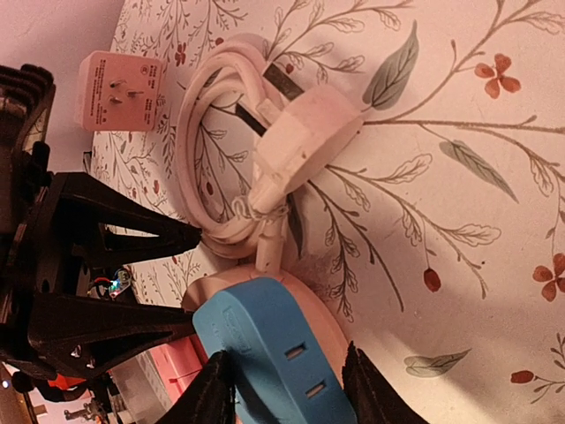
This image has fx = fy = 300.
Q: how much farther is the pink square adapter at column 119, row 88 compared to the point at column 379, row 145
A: Around 89 mm
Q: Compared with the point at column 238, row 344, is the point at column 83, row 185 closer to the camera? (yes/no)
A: No
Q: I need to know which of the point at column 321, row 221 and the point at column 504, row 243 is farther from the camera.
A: The point at column 321, row 221
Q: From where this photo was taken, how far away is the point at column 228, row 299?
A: Around 85 mm
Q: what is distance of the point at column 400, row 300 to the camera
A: Around 99 mm
